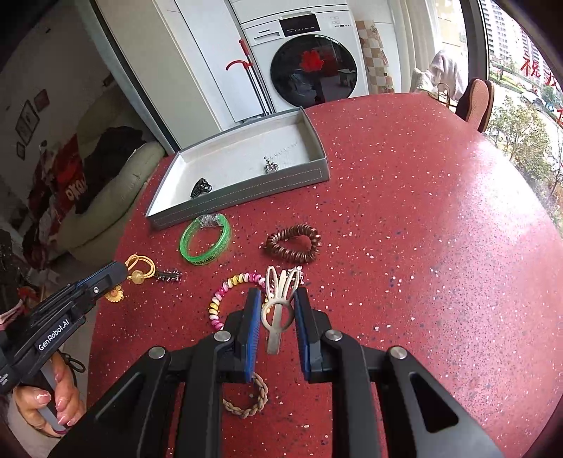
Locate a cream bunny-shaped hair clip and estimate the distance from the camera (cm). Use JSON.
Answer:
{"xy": [278, 307], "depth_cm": 11.9}

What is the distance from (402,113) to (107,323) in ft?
2.177

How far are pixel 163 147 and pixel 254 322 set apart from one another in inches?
49.37

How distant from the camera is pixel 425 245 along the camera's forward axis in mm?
180

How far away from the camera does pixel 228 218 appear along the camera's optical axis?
28.9 centimetres

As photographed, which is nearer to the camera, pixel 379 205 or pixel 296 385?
pixel 296 385

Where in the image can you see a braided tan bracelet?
(246, 398)

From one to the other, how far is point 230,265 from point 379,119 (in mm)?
373

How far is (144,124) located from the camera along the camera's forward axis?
107.9cm

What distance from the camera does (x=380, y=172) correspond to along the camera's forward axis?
254mm

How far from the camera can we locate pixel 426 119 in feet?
0.972

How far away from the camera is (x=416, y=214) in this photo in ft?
0.663

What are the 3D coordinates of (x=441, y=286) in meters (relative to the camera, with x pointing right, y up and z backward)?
(0.151, -0.042, -0.152)

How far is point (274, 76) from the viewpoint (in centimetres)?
95.0

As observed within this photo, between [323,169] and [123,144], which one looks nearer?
[323,169]

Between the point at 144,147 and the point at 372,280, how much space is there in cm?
122.6

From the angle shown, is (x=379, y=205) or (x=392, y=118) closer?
(x=379, y=205)

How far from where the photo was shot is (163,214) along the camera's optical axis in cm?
29.7

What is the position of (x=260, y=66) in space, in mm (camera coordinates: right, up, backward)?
(-84, 947, -892)
